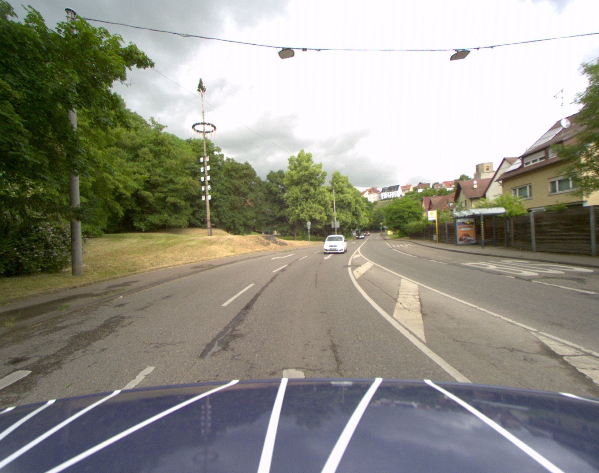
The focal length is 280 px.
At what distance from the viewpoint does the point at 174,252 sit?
18480 mm

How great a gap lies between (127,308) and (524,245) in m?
19.5

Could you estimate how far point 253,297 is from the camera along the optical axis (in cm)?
756

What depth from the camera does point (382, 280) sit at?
9.92m

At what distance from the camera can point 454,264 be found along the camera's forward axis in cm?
1391

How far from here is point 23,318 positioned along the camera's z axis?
5.68 m

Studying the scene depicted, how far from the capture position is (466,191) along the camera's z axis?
164ft

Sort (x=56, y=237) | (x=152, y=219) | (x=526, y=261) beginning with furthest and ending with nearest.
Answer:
(x=152, y=219) → (x=526, y=261) → (x=56, y=237)

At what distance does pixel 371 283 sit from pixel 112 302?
767cm

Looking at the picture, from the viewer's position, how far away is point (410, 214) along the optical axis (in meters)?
48.6

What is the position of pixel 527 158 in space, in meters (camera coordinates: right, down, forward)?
(22.47, -7.73, 29.00)

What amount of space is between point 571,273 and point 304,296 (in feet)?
30.8

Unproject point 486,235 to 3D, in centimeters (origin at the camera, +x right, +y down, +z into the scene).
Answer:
(1397, -6, 2173)

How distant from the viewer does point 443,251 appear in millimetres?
21299

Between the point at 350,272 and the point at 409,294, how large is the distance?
440 centimetres

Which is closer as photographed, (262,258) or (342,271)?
(342,271)

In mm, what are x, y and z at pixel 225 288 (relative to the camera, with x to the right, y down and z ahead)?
(-2446, 1707, 8936)

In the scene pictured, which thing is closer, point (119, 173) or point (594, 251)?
point (594, 251)

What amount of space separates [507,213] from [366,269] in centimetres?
1233

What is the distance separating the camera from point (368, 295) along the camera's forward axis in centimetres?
764

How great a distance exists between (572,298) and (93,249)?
876 inches

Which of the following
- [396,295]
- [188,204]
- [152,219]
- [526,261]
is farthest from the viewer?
[188,204]
